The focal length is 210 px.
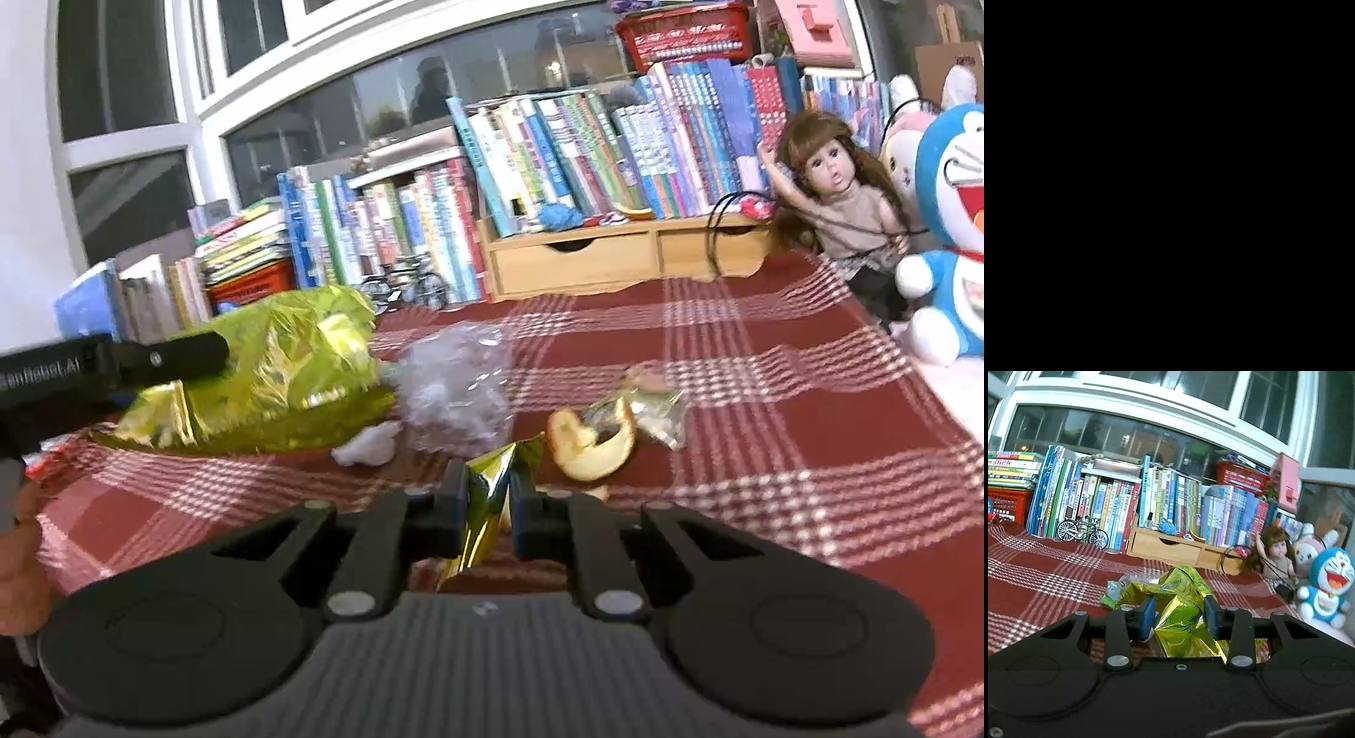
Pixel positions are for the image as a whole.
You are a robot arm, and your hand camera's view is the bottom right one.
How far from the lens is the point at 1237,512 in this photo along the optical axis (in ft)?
2.473

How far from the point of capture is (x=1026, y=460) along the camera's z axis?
1.653 ft

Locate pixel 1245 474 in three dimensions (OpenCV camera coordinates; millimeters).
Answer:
(282, -306, 731)

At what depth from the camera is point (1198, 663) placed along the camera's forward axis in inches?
2.41

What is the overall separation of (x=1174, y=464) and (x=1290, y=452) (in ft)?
1.935

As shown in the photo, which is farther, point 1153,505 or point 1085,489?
point 1153,505

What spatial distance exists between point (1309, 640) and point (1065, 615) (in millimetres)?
321

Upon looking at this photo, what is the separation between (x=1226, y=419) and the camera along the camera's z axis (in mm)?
731

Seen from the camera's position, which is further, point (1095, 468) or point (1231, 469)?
point (1231, 469)

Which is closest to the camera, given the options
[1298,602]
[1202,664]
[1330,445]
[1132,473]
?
[1202,664]

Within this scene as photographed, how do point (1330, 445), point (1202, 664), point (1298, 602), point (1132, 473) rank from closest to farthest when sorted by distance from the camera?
point (1202, 664) < point (1298, 602) < point (1132, 473) < point (1330, 445)

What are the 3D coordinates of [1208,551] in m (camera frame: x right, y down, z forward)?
(0.132, -0.009, 0.741)

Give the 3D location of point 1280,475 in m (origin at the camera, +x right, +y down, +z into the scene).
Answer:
(0.452, -0.328, 0.745)

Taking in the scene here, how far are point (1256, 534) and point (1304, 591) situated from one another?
26.6cm

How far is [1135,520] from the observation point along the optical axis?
67.8 centimetres

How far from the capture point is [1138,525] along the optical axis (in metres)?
0.694

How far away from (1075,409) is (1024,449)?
313 millimetres

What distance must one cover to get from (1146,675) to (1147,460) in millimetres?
685

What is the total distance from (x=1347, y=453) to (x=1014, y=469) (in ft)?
4.458

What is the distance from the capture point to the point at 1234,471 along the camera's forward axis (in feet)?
2.394

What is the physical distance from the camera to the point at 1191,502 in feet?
2.439

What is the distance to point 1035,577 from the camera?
0.349 m
